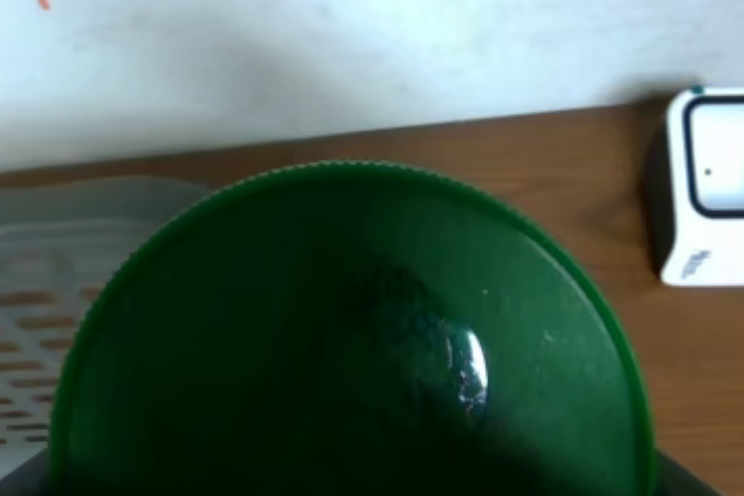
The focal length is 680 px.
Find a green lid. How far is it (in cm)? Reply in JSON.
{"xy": [351, 413], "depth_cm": 7.4}
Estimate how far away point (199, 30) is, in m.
0.46
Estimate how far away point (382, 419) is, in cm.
7.4
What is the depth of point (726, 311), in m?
0.50
